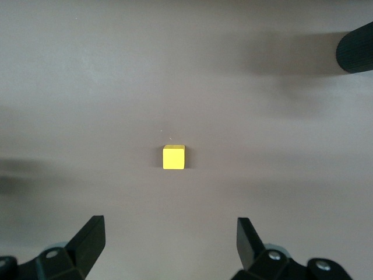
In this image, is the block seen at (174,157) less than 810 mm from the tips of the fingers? yes
